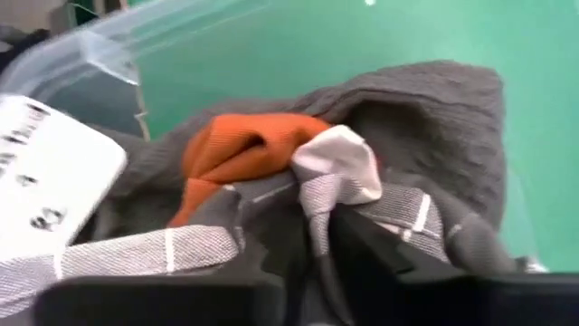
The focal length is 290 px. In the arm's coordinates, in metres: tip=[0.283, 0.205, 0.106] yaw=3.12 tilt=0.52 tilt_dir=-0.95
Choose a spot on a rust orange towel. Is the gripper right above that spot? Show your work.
Rust orange towel: pixel (241, 144)
Going straight down, the gripper lands at: (322, 213)
Gap right in the picture ≈ -0.023 m
Gap up in the picture ≈ 0.024 m
Picture right, in the arm's axes = (cos(yaw), sin(yaw)) = (cos(3.12), sin(3.12)) = (-1.000, 0.022)
Picture up, in the arm's axes = (-sin(yaw), cos(yaw)) = (-0.022, -1.000)
Move = gap right × picture right + gap up × picture up = -0.023 × (-1.000, 0.022) + 0.024 × (-0.022, -1.000) = (0.022, -0.025) m
Target = tip + move = (0.283, 0.205) + (0.022, -0.025) = (0.305, 0.180) m
Length of the move = √(0.022² + (-0.025)²) = 0.033 m
Lined up (within 0.02 m)? 0.033 ≥ 0.02, so no
